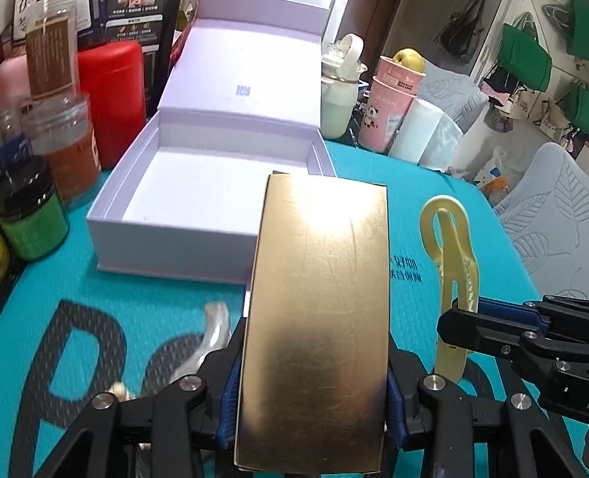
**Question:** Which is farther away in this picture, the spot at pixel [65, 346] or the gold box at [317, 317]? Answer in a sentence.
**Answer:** Between the spot at pixel [65, 346] and the gold box at [317, 317], the object deeper in the scene is the spot at pixel [65, 346].

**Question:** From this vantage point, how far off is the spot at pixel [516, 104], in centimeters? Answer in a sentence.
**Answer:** The range from the camera to the spot at pixel [516, 104] is 149cm.

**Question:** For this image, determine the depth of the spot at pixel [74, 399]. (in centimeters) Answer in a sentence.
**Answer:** The estimated depth of the spot at pixel [74, 399] from the camera is 15cm.

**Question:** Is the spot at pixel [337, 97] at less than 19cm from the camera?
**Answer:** no

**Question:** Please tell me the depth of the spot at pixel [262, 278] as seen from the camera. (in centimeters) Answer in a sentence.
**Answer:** In camera coordinates, the spot at pixel [262, 278] has a depth of 9cm.

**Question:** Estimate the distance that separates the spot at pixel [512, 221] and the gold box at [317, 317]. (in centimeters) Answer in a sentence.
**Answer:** distance from the spot at pixel [512, 221] to the gold box at [317, 317] is roughly 61cm

